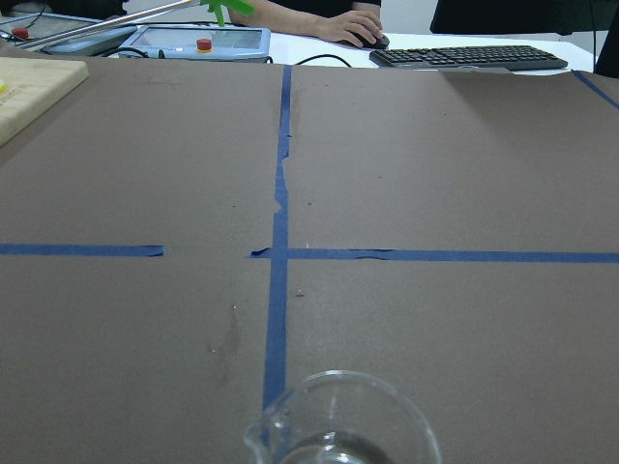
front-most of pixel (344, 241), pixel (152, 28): Pixel (344, 241).
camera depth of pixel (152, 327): 228 mm.
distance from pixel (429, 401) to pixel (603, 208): 246 mm.
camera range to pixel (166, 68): 565 mm.
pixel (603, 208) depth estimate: 348 mm.
